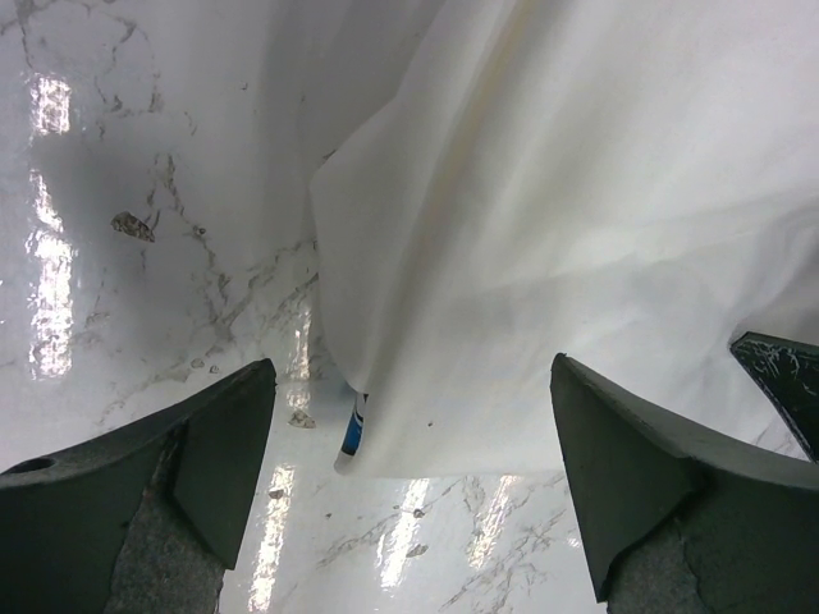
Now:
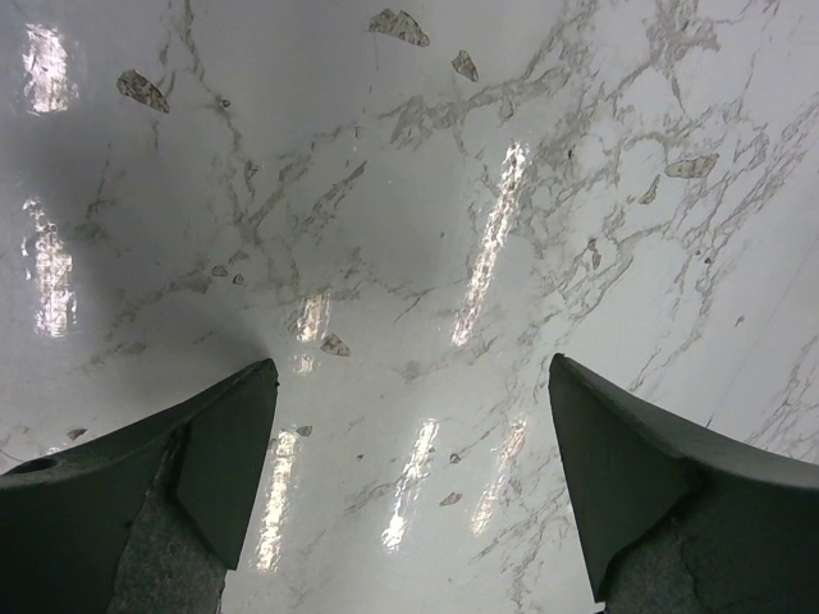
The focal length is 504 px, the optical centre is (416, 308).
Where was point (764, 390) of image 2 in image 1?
hidden
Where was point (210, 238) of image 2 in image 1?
[189, 337]
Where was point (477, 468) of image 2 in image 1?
[441, 522]
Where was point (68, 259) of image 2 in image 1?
[68, 360]
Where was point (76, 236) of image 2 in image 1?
[75, 342]
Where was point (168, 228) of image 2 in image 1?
[153, 331]
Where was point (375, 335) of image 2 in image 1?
[338, 409]
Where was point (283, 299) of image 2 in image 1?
hidden
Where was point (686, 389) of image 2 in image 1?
hidden
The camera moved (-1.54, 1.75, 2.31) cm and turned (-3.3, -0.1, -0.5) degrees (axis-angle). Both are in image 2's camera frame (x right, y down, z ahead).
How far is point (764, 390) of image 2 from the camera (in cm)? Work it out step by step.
In image 1: hidden, so can't triangulate
Depth by eye ≈ 30.2 cm
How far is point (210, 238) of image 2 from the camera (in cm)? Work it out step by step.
In image 1: (189, 337)
Lens distortion: small
Corrected for the turn = (189, 337) rotated by (3.3, 0.1, 0.5) degrees = (190, 306)
Shift in y = 306 − 238 = 68 px
Pixels from centre = 306 − 308 = -2 px
Depth = (focal length × move down − pixels from centre × move ahead) ÷ shift = (504 × 1.75 − (-2) × 2.31) ÷ 68 = (882 − (-4.62)) ÷ 68 = 886.62 ÷ 68 = 13.0 cm
